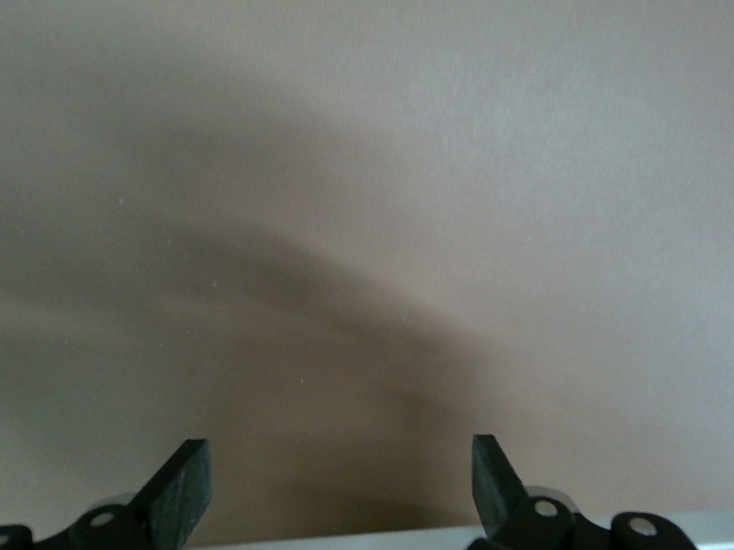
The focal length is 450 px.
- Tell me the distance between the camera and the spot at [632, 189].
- Approximately 23.5 cm.
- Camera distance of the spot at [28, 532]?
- Approximately 10.0 cm.
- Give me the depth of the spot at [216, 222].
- Approximately 23.8 cm.
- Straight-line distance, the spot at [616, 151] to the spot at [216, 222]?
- Approximately 21.3 cm.
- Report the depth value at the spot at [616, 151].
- Approximately 22.8 cm.
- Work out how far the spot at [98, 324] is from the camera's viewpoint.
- Approximately 25.8 cm.
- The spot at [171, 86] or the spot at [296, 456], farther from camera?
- The spot at [296, 456].
